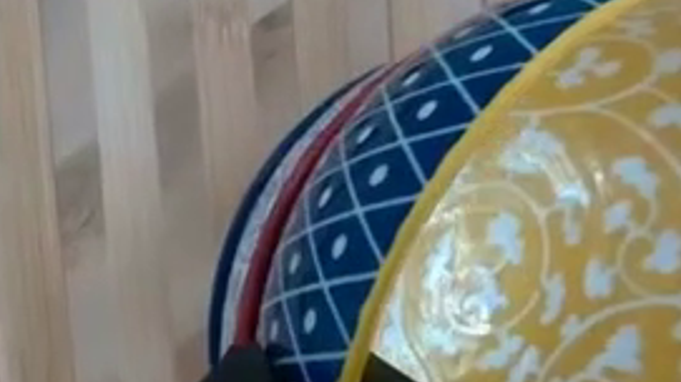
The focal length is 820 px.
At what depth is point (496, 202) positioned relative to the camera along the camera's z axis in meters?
0.143

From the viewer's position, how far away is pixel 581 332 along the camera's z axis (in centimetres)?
15.2

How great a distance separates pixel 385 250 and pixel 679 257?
3.26 inches

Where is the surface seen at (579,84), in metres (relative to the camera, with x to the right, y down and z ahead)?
(0.037, -0.017, 0.137)

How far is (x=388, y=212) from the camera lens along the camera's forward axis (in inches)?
3.55

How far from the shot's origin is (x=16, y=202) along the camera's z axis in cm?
20.6

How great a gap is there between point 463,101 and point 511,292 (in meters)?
0.065

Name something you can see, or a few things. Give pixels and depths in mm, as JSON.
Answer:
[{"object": "blue-white bowl", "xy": [383, 182], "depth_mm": 93}]

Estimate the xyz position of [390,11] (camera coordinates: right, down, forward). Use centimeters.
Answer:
(1.3, -5.0, 23.6)

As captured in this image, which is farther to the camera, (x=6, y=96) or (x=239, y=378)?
(x=6, y=96)

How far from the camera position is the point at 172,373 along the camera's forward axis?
0.701 feet

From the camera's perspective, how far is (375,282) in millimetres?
88

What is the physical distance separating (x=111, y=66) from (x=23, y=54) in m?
0.023

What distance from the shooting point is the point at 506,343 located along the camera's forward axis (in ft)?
0.488

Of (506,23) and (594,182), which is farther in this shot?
(594,182)

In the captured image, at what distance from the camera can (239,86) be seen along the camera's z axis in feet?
0.733

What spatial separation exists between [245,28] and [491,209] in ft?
0.349

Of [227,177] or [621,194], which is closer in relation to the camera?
[621,194]
